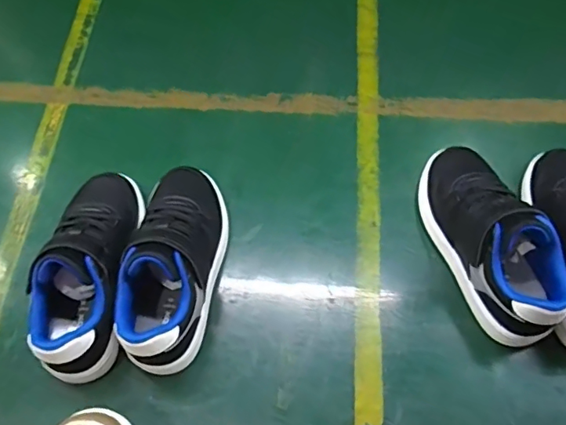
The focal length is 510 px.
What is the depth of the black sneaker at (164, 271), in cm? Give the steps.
Opposite edges: (197, 168), (144, 371)
Real size across the line of sight ≈ 18.9 cm
Size in pixels = √((197 - 144)² + (371 - 168)²) = 210 px
Distance = focal length · real size / size in pixels = 510 · 18.9 / 210 = 45.9 cm
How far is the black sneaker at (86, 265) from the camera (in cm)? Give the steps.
Opposite edges: (107, 172), (67, 383)
Real size across the line of sight ≈ 19.2 cm
Size in pixels = √((107 - 67)² + (383 - 172)²) = 215 px
Distance = focal length · real size / size in pixels = 510 · 19.2 / 215 = 45.5 cm
